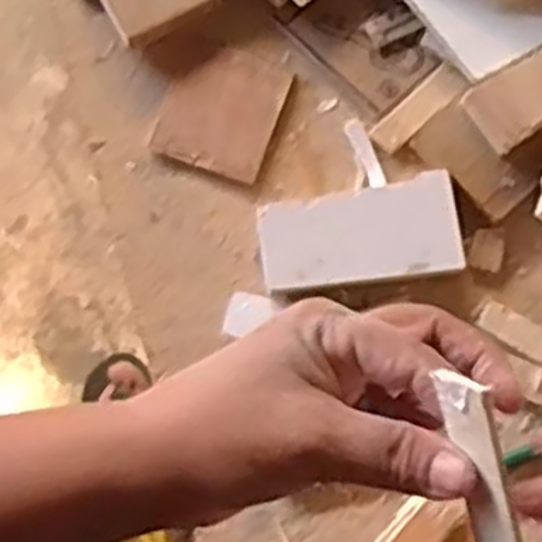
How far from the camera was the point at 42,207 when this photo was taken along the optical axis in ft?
4.508

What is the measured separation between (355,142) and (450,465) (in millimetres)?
236

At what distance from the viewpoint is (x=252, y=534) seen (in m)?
0.475

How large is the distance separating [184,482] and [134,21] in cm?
28.0

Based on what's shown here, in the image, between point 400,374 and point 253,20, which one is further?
point 253,20

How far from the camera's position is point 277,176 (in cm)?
51.2

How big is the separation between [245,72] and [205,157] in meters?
0.055

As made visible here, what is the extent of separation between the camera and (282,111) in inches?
20.43

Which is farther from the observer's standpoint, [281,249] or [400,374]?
[281,249]

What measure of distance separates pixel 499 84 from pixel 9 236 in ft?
3.269

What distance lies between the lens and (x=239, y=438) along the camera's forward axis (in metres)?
0.321

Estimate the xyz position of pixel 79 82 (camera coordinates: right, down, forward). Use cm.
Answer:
(-10.9, -10.8, 53.1)

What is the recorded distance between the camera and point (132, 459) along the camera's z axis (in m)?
0.329

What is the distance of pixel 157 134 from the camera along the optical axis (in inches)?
20.14

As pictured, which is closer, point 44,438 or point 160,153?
point 44,438

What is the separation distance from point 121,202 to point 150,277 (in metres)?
0.044

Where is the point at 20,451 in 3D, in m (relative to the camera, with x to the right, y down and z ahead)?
(-0.089, 0.064, 0.337)

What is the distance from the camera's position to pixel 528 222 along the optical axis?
1.645 ft

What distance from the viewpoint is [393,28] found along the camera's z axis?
52.3 centimetres

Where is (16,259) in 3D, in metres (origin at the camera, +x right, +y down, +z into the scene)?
(-0.366, -0.017, 1.347)

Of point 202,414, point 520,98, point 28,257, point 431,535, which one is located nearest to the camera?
point 202,414

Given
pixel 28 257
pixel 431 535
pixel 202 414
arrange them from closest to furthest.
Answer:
1. pixel 202 414
2. pixel 431 535
3. pixel 28 257

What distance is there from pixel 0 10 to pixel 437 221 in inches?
44.68
